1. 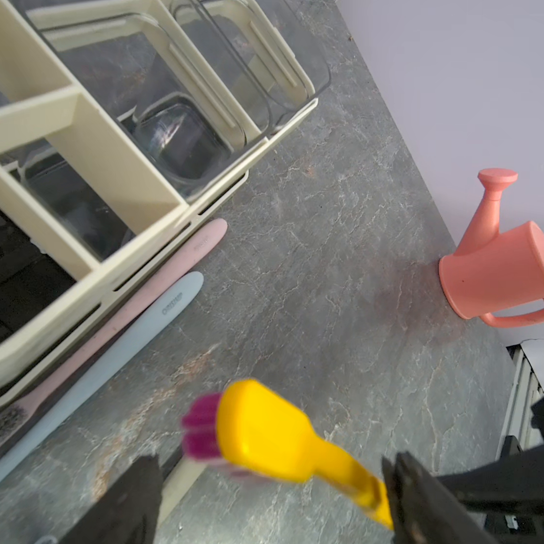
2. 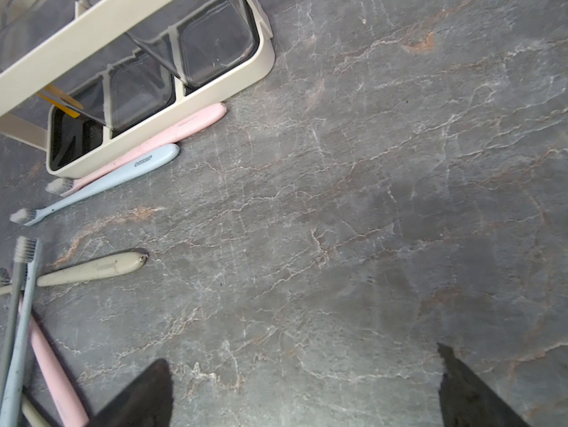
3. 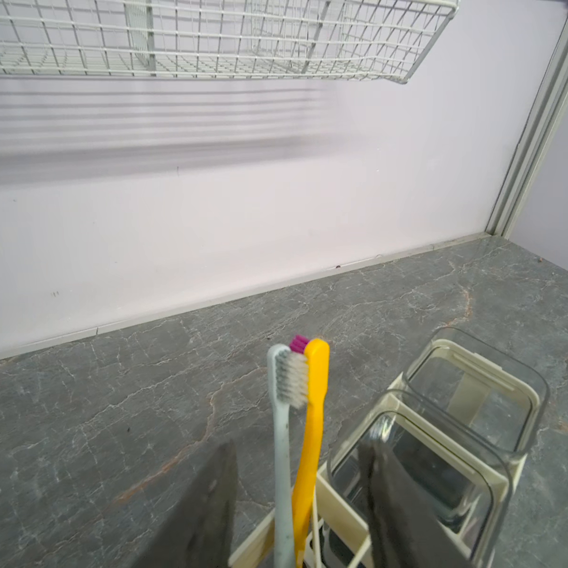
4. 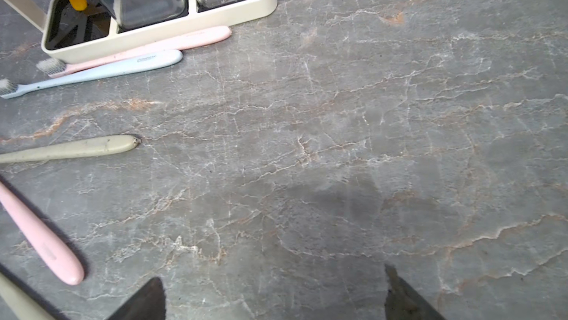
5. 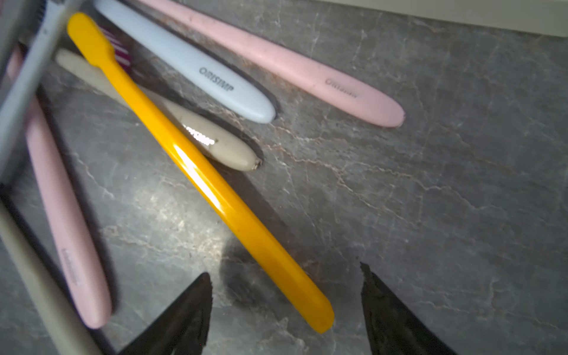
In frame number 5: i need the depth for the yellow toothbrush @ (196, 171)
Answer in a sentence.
From where the picture was taken, the yellow toothbrush @ (196, 171) is about 90 millimeters away.

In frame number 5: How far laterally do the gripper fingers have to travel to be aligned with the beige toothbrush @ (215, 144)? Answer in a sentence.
Taken left-right from the claw, the beige toothbrush @ (215, 144) is located 35 millimeters to the left.

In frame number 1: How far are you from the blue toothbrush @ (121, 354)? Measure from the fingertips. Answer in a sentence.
The gap from the gripper tips to the blue toothbrush @ (121, 354) is around 119 millimeters.

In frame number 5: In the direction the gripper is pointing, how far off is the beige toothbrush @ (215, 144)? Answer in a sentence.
Along the gripper's pointing direction, the beige toothbrush @ (215, 144) lies ahead of the fingertips by 29 millimeters.

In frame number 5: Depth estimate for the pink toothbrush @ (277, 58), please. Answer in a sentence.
The estimated depth of the pink toothbrush @ (277, 58) from the camera is 100 millimeters.

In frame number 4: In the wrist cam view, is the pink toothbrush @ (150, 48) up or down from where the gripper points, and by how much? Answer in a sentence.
In gripper coordinates, the vertical delta from the gripper's pointing axis to the pink toothbrush @ (150, 48) is 60 millimeters up.

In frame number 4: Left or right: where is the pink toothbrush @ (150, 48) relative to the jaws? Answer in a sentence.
The side of the gripper that the pink toothbrush @ (150, 48) is on is the left.

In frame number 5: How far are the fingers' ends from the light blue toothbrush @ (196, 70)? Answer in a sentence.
From the fingertips, the distance to the light blue toothbrush @ (196, 70) comes to 107 millimeters.

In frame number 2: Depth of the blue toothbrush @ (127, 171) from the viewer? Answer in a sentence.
The blue toothbrush @ (127, 171) has a depth from the camera of 261 millimeters.

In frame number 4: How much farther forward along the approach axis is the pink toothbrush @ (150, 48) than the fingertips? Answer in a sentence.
Depth-wise, along the approach, the pink toothbrush @ (150, 48) lies in front of the fingers by 194 millimeters.

